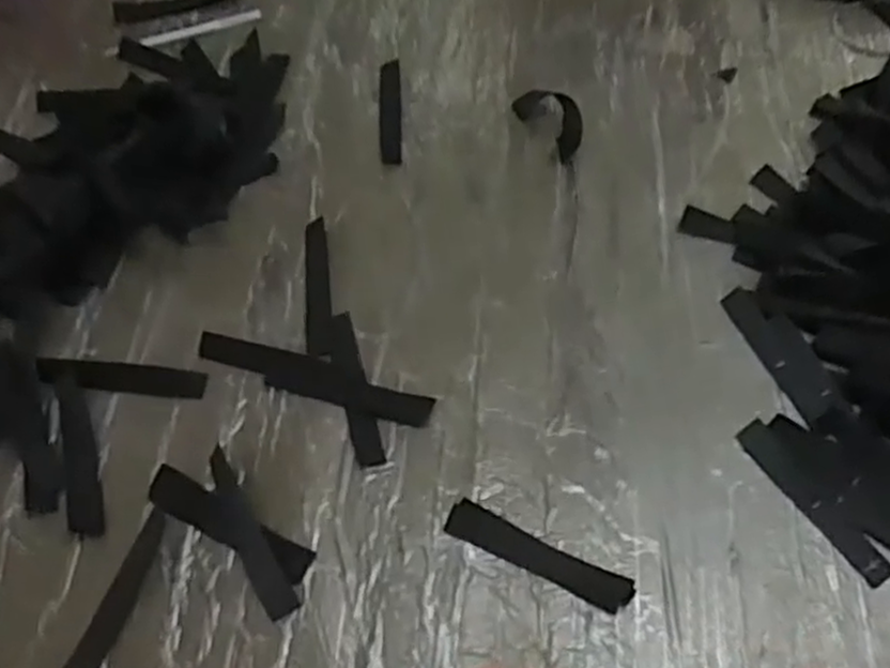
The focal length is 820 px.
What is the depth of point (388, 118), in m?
0.546
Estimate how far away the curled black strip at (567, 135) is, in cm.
53.3
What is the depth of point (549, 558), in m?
0.388
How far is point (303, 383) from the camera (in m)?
0.439
